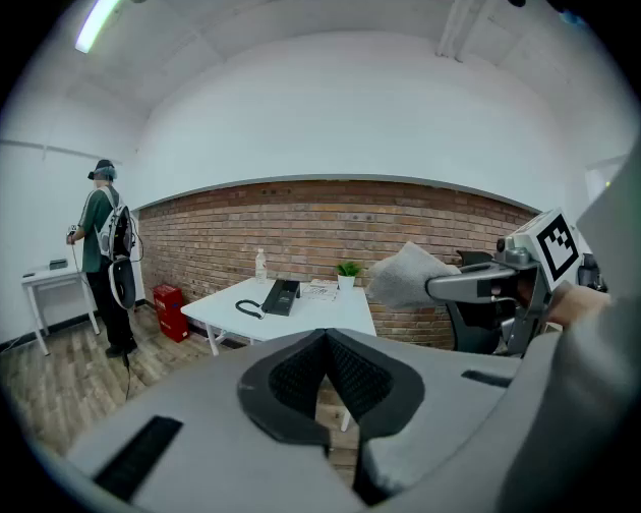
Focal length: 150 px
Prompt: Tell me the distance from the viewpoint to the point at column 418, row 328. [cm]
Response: The depth of the point at column 418, row 328 is 93.2 cm.

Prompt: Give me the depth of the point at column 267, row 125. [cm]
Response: From the viewpoint of this photo, the point at column 267, row 125 is 82.5 cm away.

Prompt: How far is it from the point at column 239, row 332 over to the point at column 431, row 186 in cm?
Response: The 3D distance between the point at column 239, row 332 and the point at column 431, row 186 comes to 128.4 cm.

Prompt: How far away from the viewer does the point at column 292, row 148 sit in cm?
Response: The estimated depth of the point at column 292, row 148 from the camera is 81.5 cm.

